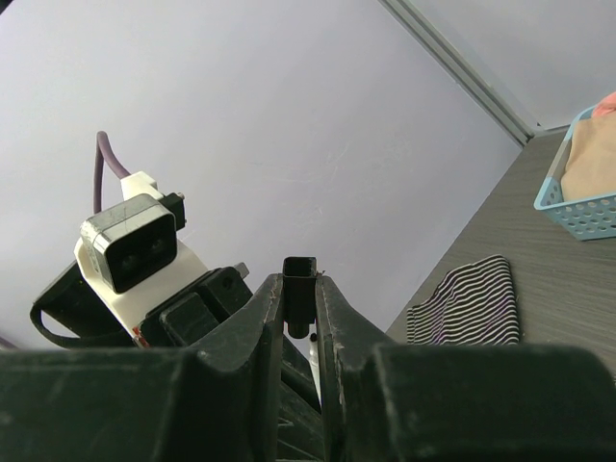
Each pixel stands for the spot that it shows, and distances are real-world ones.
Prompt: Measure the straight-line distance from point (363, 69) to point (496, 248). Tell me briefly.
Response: Point (496, 248) lies at a distance from point (363, 69) of about 44.7cm.

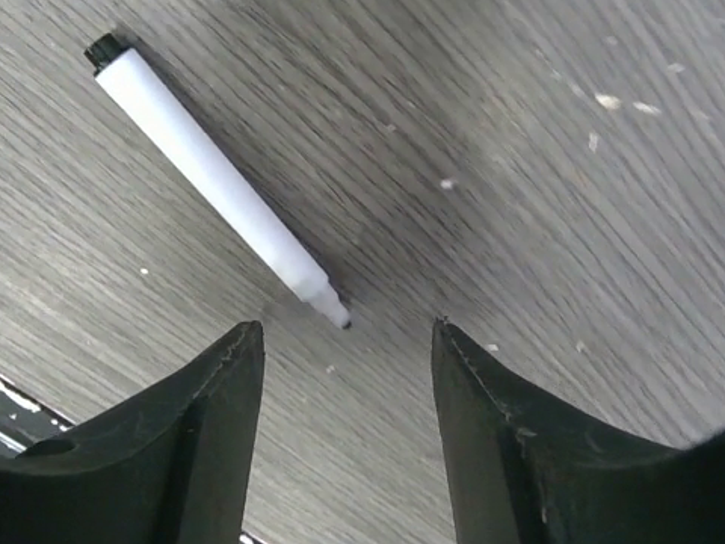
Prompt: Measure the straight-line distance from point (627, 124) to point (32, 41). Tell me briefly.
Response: Point (32, 41) lies at a distance from point (627, 124) of about 12.8cm.

